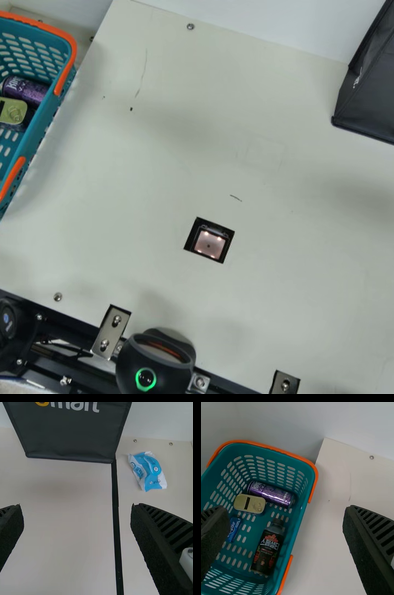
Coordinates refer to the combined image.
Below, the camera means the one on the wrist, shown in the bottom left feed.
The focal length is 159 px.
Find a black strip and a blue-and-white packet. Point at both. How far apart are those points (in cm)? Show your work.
Black strip: at (115, 518), depth ≈ 45.5 cm
Blue-and-white packet: at (147, 471), depth ≈ 46.5 cm
Gap in the image plane ≈ 16.9 cm
Depth gap = 46.5 - 45.5 = 1.0 cm
Total distance = √(gap in the image plane² + depth gap²) = √(16.9² + 1.0²) = 16.9 cm
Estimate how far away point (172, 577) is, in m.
0.06
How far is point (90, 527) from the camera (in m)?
0.44
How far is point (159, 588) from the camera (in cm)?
7.3
